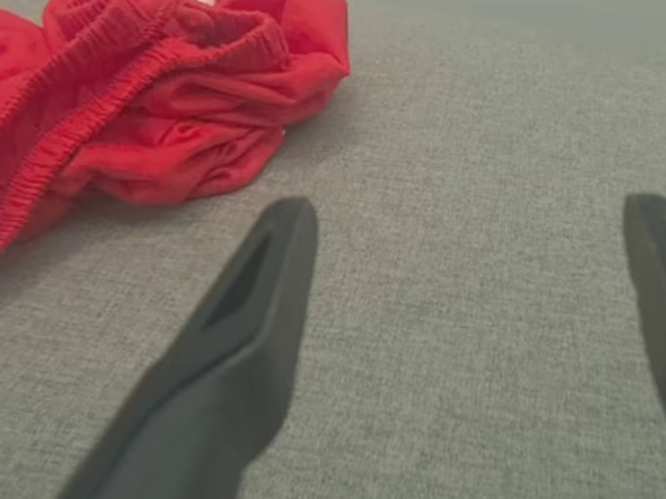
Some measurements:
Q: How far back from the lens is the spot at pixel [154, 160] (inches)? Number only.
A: 10.0
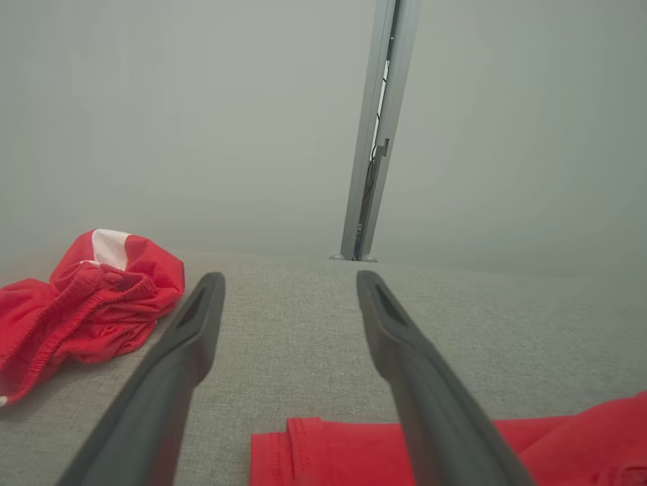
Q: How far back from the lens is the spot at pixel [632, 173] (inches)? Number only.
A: 28.0
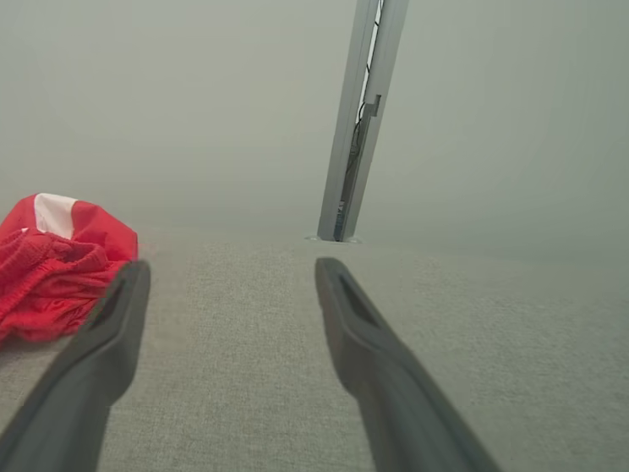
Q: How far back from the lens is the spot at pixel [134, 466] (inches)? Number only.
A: 7.8
